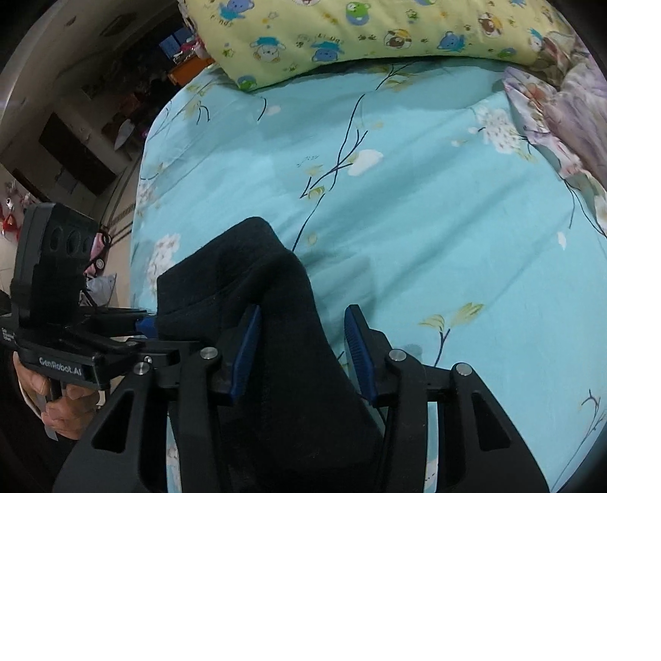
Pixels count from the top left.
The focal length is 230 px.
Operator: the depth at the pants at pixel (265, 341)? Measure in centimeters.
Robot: 11.0
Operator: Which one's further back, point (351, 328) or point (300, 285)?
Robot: point (300, 285)
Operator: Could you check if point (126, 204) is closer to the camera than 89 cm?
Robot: No
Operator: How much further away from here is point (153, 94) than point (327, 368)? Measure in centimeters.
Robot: 239.9
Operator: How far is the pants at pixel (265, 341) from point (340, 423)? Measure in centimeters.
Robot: 5.7
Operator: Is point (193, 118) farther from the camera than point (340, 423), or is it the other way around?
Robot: point (193, 118)
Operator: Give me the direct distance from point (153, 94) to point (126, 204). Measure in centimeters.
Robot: 205.8
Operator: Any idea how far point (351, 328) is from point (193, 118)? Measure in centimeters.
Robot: 27.7
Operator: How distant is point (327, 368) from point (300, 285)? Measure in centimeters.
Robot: 4.5
